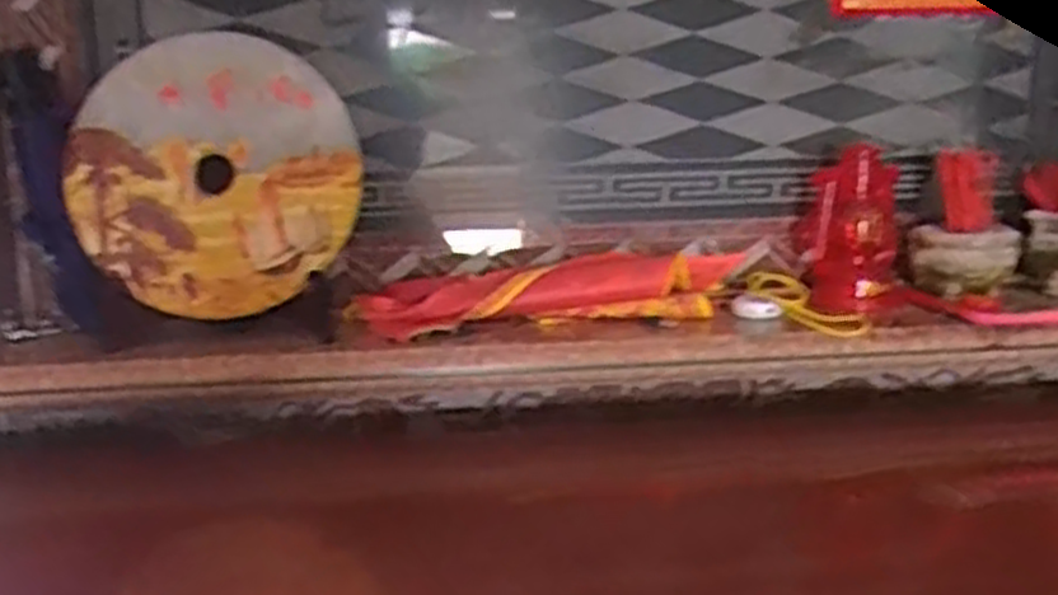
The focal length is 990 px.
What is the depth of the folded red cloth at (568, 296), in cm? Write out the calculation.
Edges: (347, 309), (725, 279)
True span ≈ 36.6 cm
Span in the image = √((725 - 347)² + (309 - 279)²) = 379 px
Depth = focal length · true span / span in the image = 990 · 36.6 / 379 = 95.6 cm
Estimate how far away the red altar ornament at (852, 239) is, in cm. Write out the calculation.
Edges: (851, 144), (850, 314)
True span ≈ 16.8 cm
Span in the image = √((851 - 850)² + (314 - 144)²) = 170 px
Depth = focal length · true span / span in the image = 990 · 16.8 / 170 = 97.8 cm
